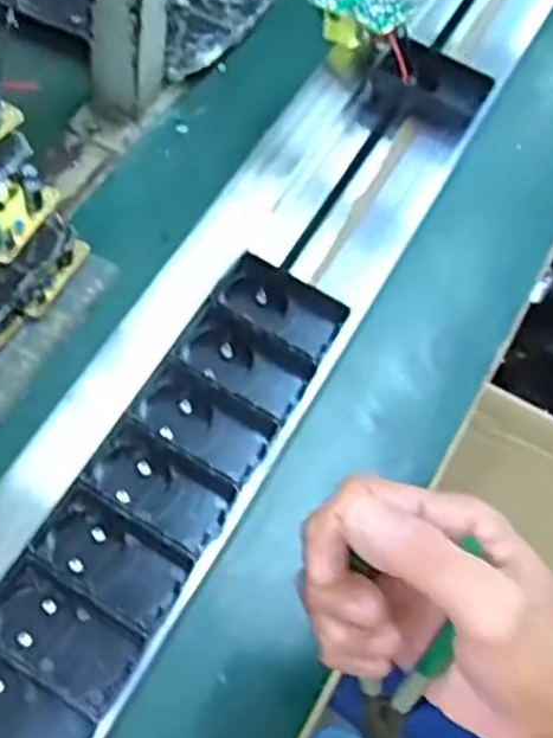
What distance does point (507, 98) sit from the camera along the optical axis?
2.409 ft

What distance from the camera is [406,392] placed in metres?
0.534

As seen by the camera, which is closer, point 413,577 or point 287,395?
point 413,577

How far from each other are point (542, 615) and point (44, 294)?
0.334m

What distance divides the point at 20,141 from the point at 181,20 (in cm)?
25.7

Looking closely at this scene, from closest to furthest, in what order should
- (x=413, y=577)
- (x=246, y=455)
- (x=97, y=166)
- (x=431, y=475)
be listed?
(x=413, y=577) → (x=246, y=455) → (x=431, y=475) → (x=97, y=166)

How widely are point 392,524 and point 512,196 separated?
42.9 centimetres

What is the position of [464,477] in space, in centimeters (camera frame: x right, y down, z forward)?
(13.3, 8.1, 60.0)

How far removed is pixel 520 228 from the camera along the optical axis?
24.76 inches

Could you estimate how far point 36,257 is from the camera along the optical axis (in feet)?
1.579

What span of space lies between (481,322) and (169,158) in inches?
9.64

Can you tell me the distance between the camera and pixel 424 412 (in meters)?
0.534

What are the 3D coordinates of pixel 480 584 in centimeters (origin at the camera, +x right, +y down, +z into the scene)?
(7.0, 7.6, 28.6)

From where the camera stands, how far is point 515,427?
0.586 m

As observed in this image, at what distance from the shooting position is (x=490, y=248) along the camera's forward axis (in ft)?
1.976

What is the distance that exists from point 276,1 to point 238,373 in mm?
385

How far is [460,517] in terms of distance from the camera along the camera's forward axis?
317 millimetres

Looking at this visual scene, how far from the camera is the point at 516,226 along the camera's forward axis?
62.6cm

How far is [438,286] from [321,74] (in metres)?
0.158

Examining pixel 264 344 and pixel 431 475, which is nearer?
pixel 264 344

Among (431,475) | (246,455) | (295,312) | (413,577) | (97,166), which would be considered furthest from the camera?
(97,166)

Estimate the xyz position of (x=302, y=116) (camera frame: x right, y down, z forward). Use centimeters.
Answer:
(1.4, -16.4, 57.3)

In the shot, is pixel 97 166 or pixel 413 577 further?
pixel 97 166
